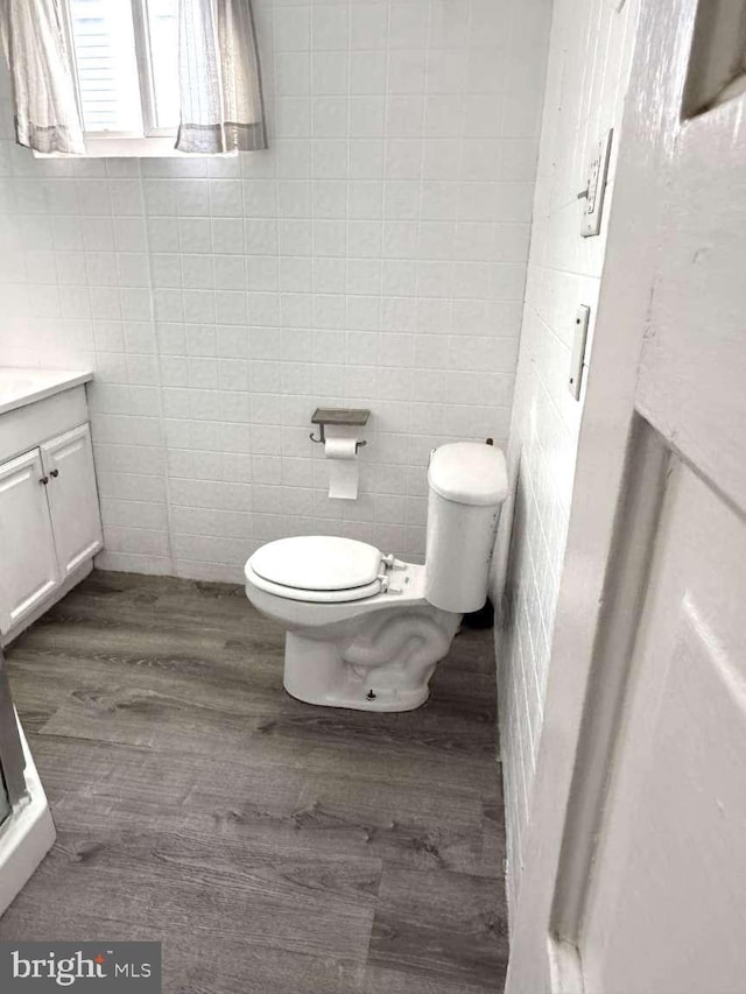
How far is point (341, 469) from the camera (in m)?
2.490
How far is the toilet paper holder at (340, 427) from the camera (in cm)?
239.6
